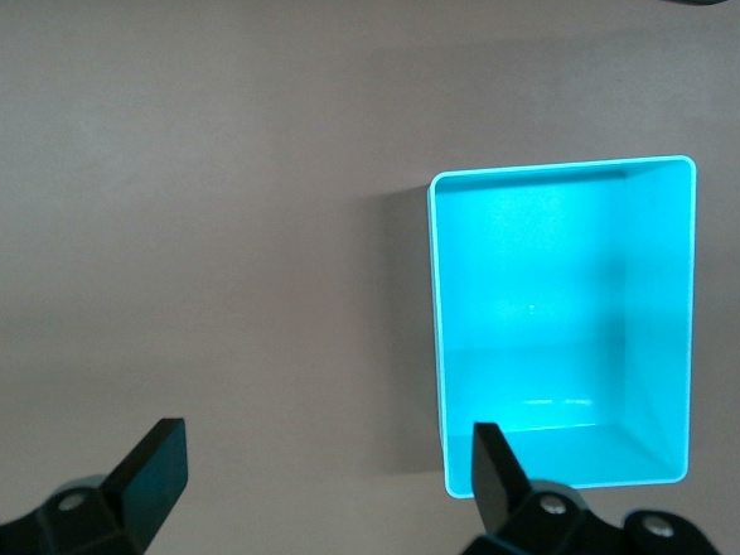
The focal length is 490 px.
1. distance gripper fingertips→the turquoise bin at pixel 562,261?
Options: 8.1 inches | 3.8 inches | 17.3 inches | 36.7 inches
17.3 inches
